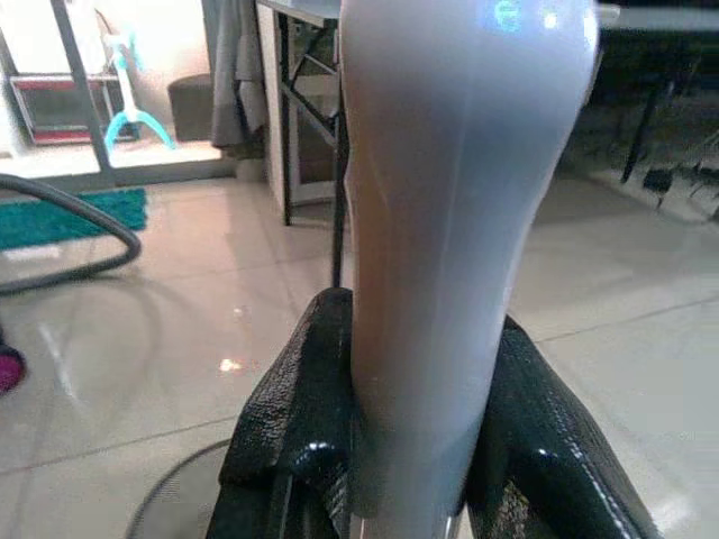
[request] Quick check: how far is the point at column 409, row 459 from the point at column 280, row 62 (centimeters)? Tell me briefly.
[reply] My estimate is 124.7 centimeters.
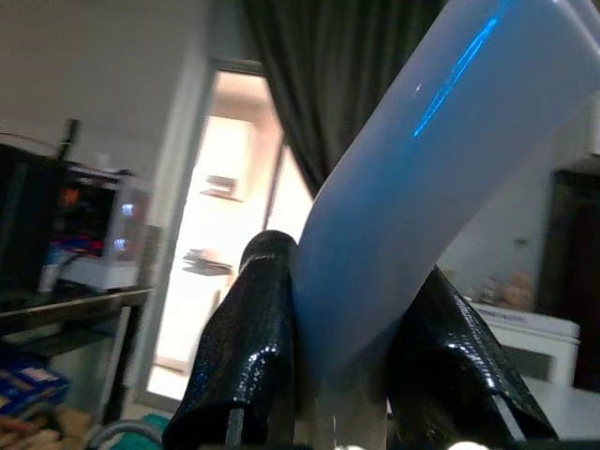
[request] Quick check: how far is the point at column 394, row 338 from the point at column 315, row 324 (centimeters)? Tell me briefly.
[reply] My estimate is 1.4 centimeters.
